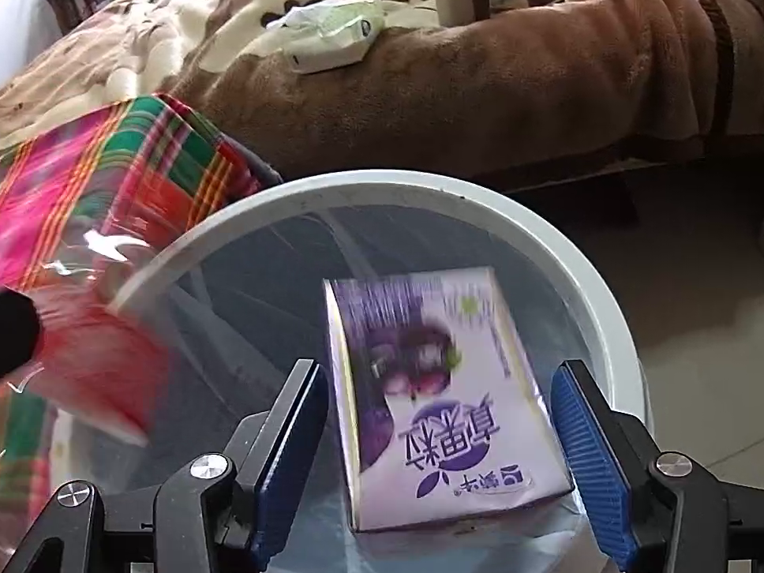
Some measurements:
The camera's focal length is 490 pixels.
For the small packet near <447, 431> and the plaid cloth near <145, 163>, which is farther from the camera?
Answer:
plaid cloth
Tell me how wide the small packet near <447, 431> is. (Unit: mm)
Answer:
47
